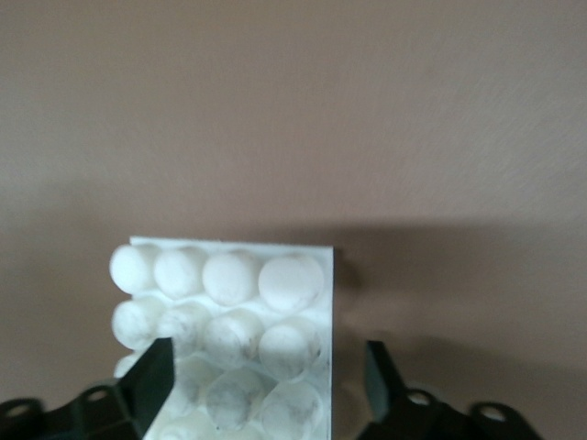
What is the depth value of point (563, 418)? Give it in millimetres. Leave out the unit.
148
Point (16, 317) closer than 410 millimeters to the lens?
yes
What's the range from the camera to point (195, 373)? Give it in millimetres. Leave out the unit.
162
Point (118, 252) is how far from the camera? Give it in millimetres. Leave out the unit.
178
